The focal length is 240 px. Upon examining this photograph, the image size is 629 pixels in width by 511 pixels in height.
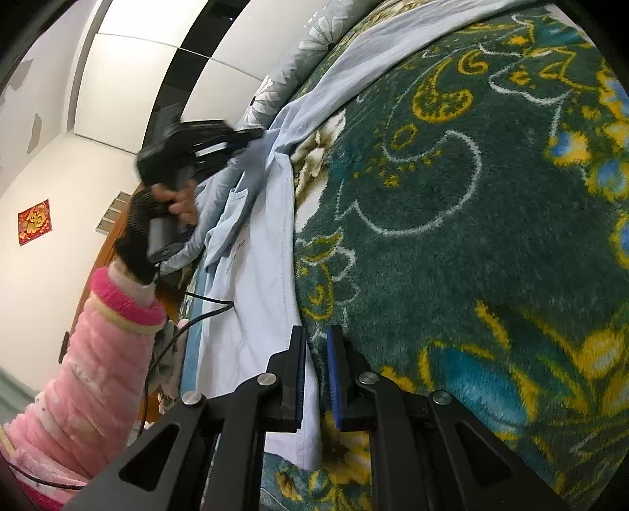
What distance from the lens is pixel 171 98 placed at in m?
1.220

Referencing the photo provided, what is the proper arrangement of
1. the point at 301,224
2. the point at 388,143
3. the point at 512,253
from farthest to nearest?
the point at 301,224
the point at 388,143
the point at 512,253

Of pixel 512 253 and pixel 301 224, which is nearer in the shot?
pixel 512 253

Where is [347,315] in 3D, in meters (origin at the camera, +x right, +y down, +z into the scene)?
(0.016, 0.021, 0.109)

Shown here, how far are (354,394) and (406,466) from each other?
35mm

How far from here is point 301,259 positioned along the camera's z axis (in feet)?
0.514

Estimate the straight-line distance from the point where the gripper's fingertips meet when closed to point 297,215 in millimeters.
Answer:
98

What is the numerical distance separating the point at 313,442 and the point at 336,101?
0.848 ft

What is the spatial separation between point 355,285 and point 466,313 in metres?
0.054

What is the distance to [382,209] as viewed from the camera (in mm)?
106

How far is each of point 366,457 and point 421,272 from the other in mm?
79

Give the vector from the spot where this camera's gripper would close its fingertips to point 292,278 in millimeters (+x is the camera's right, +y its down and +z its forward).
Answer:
(-15, -31, 27)

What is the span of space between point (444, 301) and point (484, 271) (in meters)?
0.017

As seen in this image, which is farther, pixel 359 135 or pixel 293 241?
pixel 293 241

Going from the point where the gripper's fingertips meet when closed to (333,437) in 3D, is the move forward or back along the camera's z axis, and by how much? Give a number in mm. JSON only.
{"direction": "back", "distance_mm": 35}

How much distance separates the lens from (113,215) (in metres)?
1.224

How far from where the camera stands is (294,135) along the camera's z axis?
258 millimetres

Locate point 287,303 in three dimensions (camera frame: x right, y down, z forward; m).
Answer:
(-0.016, 0.021, 0.152)

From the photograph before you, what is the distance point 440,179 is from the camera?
82 mm

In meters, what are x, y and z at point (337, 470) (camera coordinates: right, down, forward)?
(0.011, 0.095, 0.085)

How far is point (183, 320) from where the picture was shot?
0.680 m

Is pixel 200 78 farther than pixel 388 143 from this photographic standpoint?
Yes

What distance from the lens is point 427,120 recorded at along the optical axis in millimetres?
92

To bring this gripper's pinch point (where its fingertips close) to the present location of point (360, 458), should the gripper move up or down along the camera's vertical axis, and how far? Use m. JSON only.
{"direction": "down", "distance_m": 0.044}

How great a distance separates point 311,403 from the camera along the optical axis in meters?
0.106

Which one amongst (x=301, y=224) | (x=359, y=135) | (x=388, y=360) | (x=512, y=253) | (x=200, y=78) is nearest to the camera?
(x=512, y=253)

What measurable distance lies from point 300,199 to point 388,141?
3.71 inches
